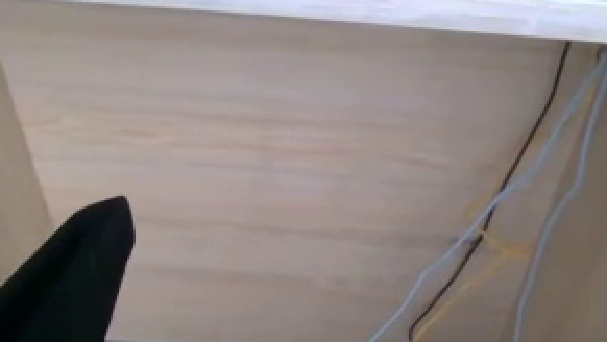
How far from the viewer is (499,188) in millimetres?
931

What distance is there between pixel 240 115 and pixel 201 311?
410mm

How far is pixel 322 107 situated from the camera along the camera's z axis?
2.887 ft

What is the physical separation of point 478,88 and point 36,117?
55.9cm

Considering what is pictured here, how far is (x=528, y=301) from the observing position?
0.988m

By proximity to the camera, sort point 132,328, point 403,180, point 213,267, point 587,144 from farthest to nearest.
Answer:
point 132,328 → point 213,267 → point 403,180 → point 587,144

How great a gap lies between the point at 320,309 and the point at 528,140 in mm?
450

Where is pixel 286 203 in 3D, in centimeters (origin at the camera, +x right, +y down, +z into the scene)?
(-1.9, 4.9, 98.6)

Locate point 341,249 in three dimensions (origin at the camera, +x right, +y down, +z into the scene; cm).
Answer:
(6.0, 12.0, 103.6)

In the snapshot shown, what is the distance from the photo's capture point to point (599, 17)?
25.8cm

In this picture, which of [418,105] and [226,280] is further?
[226,280]

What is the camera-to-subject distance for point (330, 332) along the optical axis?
116.8cm

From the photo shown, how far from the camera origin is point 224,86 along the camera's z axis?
34.37 inches

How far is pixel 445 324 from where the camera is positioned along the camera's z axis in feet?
3.666

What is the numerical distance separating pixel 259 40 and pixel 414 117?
21.1 cm

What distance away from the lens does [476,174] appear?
920 millimetres

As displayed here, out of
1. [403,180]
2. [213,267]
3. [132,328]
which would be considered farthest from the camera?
[132,328]

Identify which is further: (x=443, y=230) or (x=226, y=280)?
(x=226, y=280)

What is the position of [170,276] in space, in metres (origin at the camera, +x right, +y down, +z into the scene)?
(-0.207, 0.170, 1.108)

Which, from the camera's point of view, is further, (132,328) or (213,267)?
(132,328)

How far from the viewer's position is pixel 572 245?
0.844 meters

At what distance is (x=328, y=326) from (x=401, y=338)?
127mm

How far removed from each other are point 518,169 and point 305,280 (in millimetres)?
377
